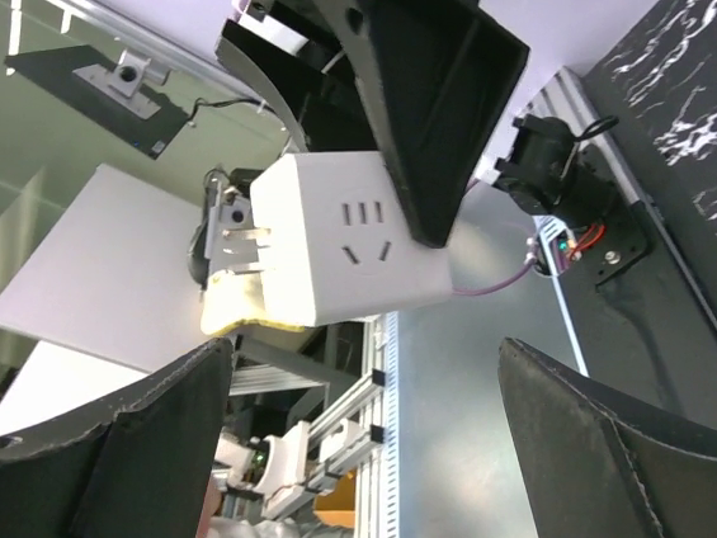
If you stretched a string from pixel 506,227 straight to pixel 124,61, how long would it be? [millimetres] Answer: 627 mm
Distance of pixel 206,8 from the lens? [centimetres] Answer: 73.3 cm
